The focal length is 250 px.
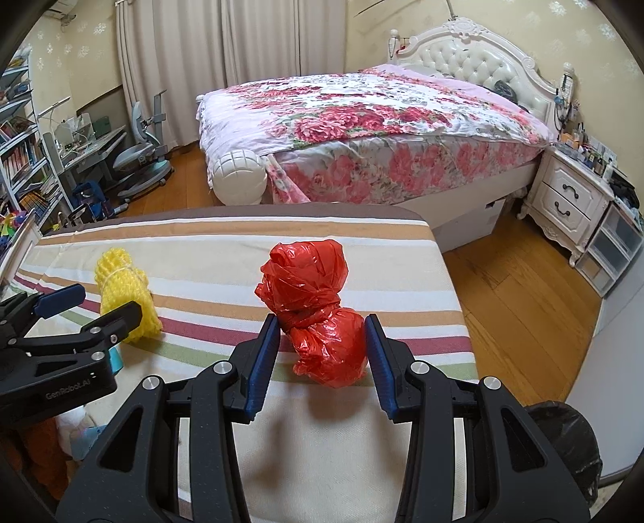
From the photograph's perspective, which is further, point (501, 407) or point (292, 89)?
point (292, 89)

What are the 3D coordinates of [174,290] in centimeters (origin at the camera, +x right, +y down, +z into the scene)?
(-12.5, 2.6, 18.2)

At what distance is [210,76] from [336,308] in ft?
8.961

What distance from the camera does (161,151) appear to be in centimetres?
166.5

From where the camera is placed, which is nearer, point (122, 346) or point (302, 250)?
point (302, 250)

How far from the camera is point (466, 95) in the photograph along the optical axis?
1073 millimetres

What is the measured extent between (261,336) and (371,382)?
74 millimetres

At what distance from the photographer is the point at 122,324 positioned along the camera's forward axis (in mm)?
111

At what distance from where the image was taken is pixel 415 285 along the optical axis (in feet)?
0.576

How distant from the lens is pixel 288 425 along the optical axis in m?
0.113

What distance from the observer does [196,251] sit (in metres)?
0.213

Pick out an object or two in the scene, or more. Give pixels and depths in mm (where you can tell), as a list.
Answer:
- knotted red plastic bag [314,282]: 114 mm
- yellow roll [121,282]: 132 mm
- black-lined trash bin [564,443]
- floral bed [382,121]: 504 mm

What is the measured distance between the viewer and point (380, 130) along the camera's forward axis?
484 millimetres

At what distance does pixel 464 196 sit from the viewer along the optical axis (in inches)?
30.94

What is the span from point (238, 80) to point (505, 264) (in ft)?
8.949

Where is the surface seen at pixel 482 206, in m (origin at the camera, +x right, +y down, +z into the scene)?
(0.714, -0.239, 0.926)

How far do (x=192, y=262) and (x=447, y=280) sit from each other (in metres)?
0.218

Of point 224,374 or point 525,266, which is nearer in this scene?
point 224,374
